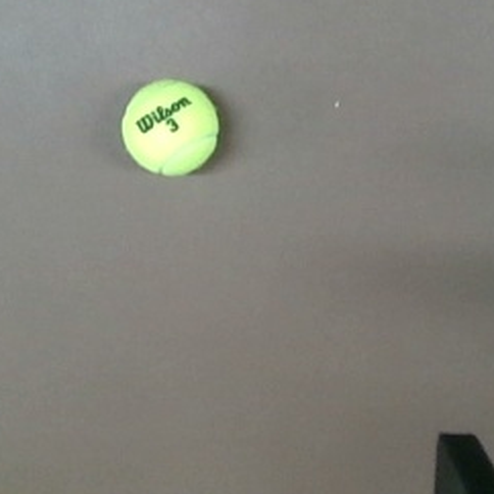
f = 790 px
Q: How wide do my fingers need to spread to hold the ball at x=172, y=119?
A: 6.6 cm
